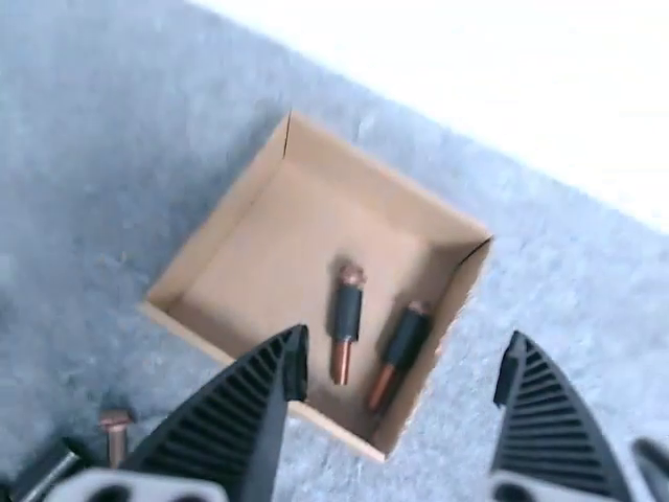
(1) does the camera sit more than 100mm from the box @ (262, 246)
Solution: Yes
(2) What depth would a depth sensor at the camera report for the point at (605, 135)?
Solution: The scene depth at the point at (605, 135) is 330mm.
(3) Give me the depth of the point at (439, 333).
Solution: The point at (439, 333) appears at a camera distance of 280mm.
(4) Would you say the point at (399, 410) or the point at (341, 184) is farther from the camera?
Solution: In this photo, of the point at (399, 410) and the point at (341, 184), the more distant one is the point at (341, 184).
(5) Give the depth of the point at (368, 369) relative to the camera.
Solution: Along the camera's viewing axis, the point at (368, 369) is 302mm out.
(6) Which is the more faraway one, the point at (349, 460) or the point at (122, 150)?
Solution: Of the point at (349, 460) and the point at (122, 150), the one with the larger depth is the point at (122, 150).
